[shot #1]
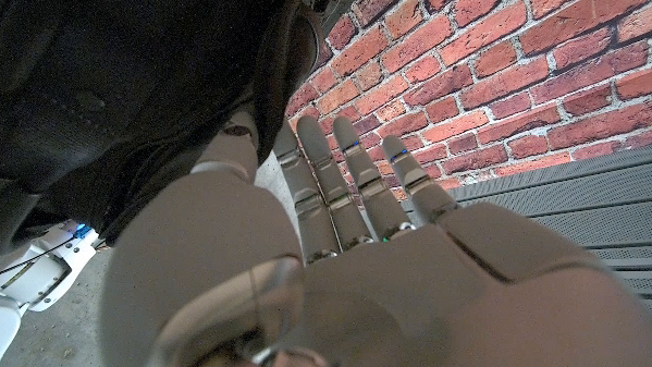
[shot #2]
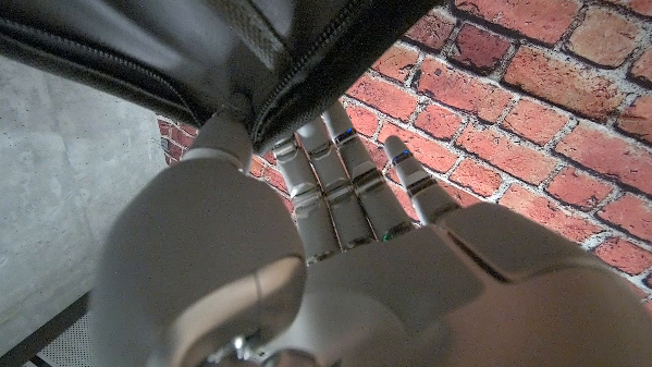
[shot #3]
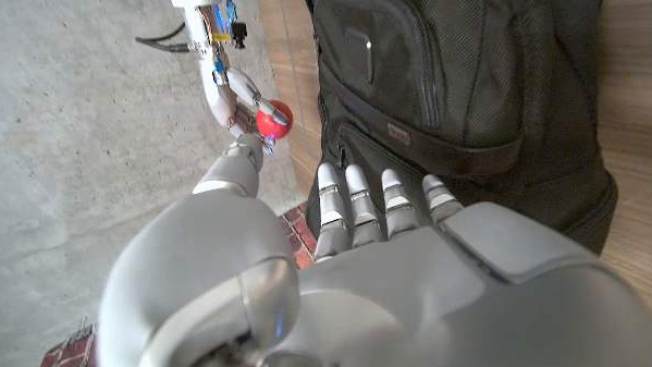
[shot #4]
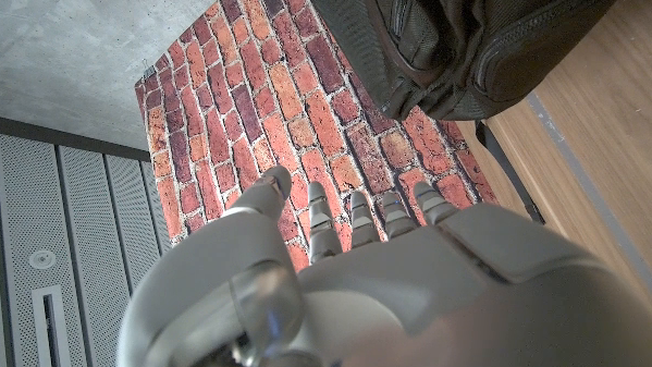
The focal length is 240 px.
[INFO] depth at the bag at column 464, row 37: 17.5 centimetres
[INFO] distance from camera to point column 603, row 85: 20.6 centimetres
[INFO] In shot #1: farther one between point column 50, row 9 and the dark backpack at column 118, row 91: the dark backpack at column 118, row 91
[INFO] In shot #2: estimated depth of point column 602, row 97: 40.7 centimetres
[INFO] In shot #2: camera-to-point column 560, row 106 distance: 42.7 centimetres
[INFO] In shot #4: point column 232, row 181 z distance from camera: 73.3 centimetres
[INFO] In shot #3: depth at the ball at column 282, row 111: 48.0 centimetres
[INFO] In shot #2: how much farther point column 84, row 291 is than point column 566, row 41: 71.7 centimetres
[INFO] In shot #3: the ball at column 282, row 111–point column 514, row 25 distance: 39.5 centimetres
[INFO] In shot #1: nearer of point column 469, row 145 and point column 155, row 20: point column 155, row 20
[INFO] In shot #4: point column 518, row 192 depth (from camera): 41.3 centimetres
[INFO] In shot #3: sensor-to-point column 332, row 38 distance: 25.6 centimetres
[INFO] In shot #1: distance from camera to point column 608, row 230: 116.1 centimetres
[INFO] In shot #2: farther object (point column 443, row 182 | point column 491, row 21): point column 443, row 182
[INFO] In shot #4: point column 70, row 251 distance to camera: 108.6 centimetres
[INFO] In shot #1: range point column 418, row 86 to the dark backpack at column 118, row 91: 72.9 centimetres
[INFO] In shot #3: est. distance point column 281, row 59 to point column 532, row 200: 80.3 centimetres
